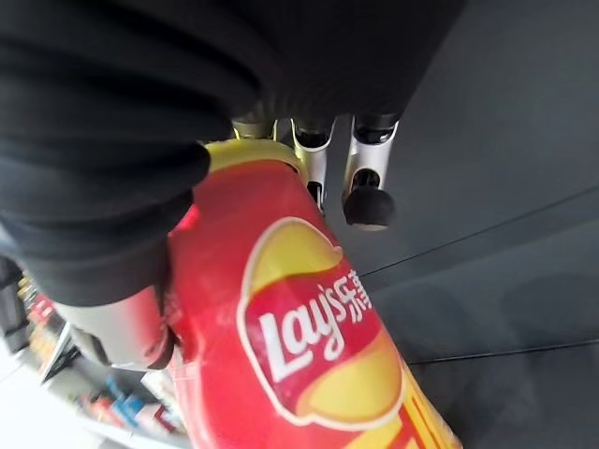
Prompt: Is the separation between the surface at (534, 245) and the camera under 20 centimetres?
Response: no

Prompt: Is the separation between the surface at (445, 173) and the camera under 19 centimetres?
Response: no

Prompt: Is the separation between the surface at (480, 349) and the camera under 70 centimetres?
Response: yes

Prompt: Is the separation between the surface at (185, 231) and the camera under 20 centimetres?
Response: yes

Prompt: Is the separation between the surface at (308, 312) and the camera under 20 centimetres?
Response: yes

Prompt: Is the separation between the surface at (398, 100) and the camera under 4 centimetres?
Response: no

